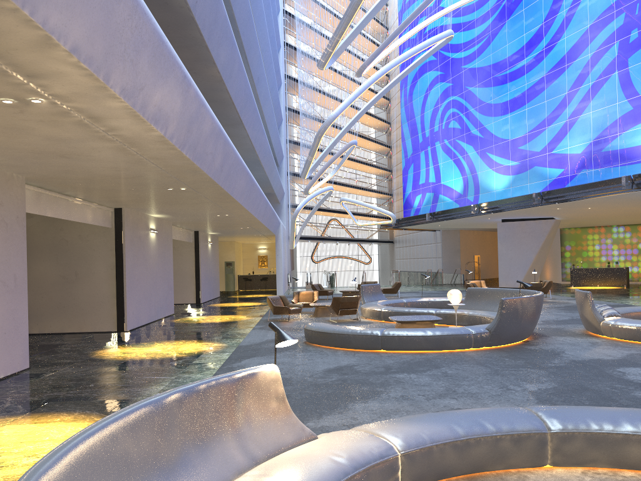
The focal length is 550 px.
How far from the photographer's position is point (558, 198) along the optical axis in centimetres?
2533

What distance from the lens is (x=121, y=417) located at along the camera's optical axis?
2.90 metres

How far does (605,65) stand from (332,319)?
55.0 feet

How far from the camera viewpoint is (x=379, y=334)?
35.1 ft

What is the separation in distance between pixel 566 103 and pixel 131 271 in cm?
2088

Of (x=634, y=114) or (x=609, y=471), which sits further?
(x=634, y=114)

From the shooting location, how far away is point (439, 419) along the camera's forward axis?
4.61 meters

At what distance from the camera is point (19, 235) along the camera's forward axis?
9.75 meters

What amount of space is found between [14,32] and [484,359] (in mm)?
8311

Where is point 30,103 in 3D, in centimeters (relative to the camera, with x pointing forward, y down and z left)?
(565, -158, 295)

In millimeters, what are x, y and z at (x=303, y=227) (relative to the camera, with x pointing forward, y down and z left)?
(36420, -2128, 1130)

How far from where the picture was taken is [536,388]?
7.43 m

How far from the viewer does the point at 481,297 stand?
14703 millimetres

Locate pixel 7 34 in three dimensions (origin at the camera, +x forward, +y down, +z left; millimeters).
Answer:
(3989, -1615, 2248)

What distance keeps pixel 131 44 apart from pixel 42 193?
7.28m

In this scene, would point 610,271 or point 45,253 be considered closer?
point 45,253

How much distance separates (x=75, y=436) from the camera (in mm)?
2533

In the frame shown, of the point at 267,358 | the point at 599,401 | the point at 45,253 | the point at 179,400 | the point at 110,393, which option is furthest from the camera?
the point at 45,253

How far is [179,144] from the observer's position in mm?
7975

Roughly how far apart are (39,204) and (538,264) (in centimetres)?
2846

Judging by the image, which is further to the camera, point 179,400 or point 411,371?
point 411,371

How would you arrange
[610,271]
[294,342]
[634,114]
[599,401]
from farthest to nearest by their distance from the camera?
[610,271], [634,114], [599,401], [294,342]

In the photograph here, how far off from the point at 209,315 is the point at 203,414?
655 inches
